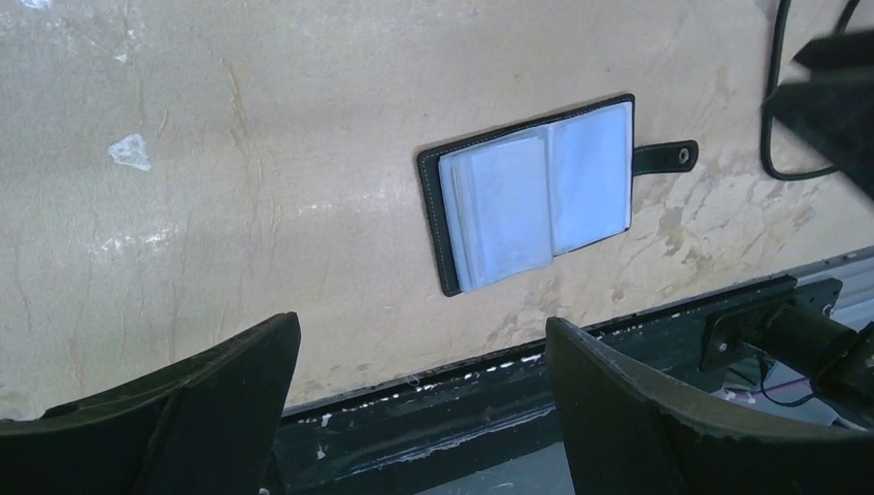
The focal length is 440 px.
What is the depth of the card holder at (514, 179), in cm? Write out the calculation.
Actual size ~ 18.6 cm
Opposite edges: (428, 225), (697, 148)
Size in pixels = sqrt((697 - 428)**2 + (225 - 148)**2) = 280 px
Distance = focal length * actual size / size in pixels = 440 * 18.6 / 280 = 29.2 cm
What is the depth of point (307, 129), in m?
0.234
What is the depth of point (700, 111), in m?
0.331
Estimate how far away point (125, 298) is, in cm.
23.3
